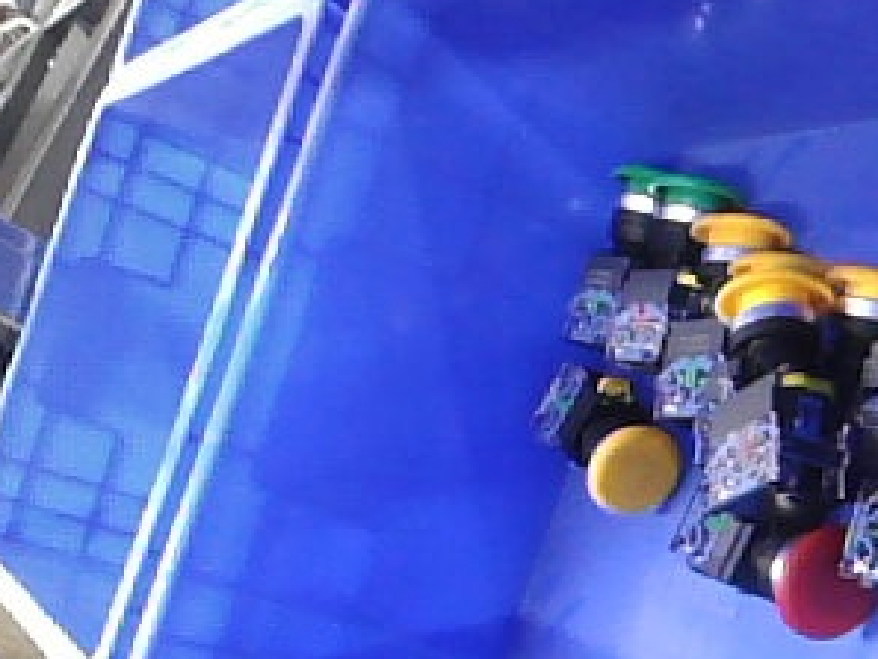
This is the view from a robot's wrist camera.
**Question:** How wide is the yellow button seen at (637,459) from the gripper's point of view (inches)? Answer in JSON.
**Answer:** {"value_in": 1.4}

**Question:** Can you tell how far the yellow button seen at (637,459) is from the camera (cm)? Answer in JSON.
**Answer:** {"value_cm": 56.0}

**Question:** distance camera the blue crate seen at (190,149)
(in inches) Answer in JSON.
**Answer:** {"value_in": 37.7}

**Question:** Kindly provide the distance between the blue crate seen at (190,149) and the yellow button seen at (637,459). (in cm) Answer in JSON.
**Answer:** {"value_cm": 52.4}

